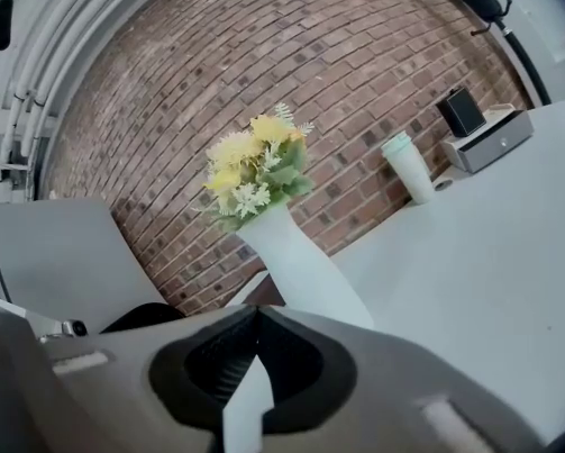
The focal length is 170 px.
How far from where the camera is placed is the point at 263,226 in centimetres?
20.5

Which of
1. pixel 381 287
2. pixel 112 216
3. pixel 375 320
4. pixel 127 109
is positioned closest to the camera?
pixel 375 320

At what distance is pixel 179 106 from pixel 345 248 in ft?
2.600

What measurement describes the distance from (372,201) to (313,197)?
7.43 inches

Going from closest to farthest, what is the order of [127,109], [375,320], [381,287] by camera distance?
[375,320] < [381,287] < [127,109]

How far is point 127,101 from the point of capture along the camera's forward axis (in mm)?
487

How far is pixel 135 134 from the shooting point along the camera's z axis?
20.46 inches

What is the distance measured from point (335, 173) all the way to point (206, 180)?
1.416ft

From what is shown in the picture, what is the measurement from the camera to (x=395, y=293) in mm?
270

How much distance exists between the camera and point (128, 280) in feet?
1.546

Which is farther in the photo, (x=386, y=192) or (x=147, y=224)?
(x=147, y=224)

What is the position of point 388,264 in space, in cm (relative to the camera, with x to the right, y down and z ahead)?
(23.1, 8.2, 34.7)

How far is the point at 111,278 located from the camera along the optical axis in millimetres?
409

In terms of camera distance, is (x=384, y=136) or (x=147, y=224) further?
(x=147, y=224)

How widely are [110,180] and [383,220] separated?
3.891ft

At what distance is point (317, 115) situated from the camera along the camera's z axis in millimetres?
483

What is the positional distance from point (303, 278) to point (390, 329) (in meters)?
0.162

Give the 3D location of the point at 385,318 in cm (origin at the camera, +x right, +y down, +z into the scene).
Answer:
(17.0, 14.6, 24.1)

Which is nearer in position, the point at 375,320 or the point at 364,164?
the point at 375,320

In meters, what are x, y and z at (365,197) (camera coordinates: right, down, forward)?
(0.264, -0.091, 0.522)

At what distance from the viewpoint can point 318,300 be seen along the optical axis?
220 millimetres

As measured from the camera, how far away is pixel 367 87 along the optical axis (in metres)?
0.450

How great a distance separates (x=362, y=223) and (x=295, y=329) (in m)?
0.528
